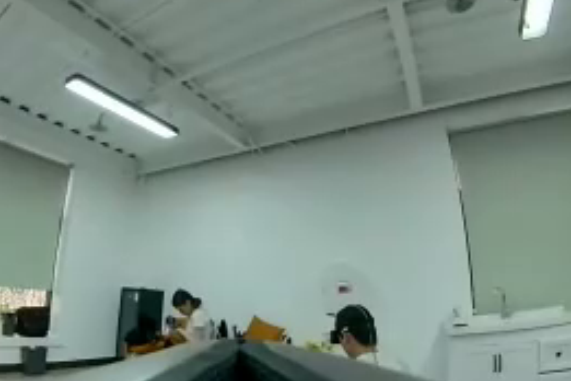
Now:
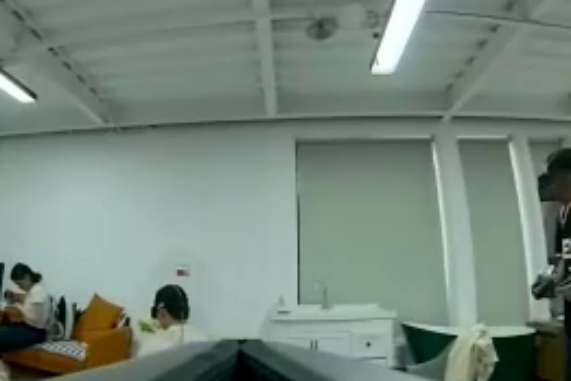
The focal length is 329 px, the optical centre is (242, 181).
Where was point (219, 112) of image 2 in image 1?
[361, 116]
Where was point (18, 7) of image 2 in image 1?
[147, 49]
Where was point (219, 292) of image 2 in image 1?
[386, 307]
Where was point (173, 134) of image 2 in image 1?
[316, 146]
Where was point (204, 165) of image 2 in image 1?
[353, 173]
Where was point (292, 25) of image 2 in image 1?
[427, 3]
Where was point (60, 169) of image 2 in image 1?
[208, 196]
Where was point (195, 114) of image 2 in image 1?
[336, 122]
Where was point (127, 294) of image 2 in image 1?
[288, 315]
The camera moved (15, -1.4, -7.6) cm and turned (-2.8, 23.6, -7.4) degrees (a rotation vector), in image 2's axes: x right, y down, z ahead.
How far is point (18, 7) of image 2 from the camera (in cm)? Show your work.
Match in image 1: (147, 49)
Lens distortion: too large to triangulate
Depth by eye ~ 193.9 cm
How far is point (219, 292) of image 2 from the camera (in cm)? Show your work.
Match in image 1: (386, 307)
Lens distortion: too large to triangulate
Depth by eye ~ 300.2 cm
